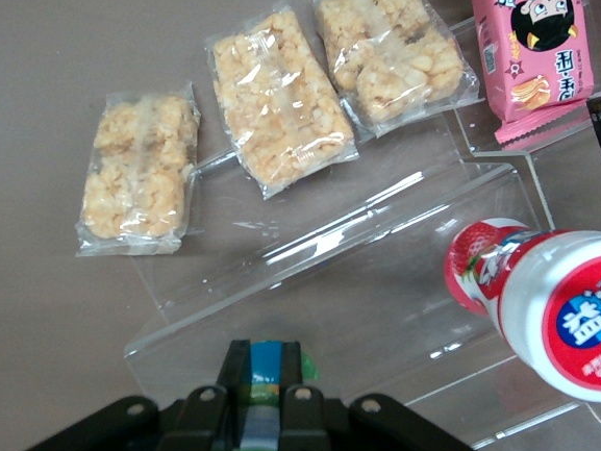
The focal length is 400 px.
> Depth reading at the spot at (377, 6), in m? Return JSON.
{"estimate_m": 0.249}
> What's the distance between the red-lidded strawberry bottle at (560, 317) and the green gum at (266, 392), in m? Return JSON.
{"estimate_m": 0.098}
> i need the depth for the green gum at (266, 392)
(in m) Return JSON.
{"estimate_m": 0.132}
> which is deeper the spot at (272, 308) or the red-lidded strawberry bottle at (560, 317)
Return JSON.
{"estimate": "spot at (272, 308)"}
